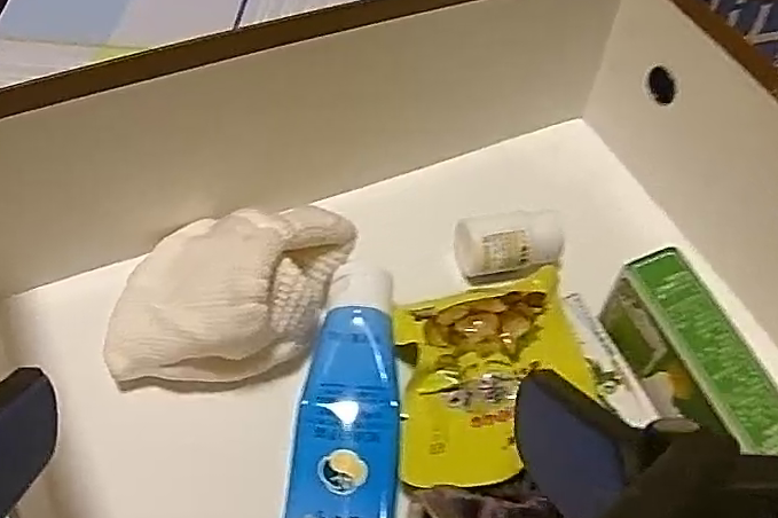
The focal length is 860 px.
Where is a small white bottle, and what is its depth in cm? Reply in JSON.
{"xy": [504, 241], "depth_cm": 38.0}
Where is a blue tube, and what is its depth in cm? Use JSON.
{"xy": [344, 445], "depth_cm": 32.0}
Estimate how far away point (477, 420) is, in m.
0.320
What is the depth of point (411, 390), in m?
0.334
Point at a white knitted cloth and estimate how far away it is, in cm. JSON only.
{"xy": [229, 295], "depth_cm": 32.1}
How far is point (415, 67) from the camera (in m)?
0.381
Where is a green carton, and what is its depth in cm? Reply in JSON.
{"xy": [710, 353], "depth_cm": 30.2}
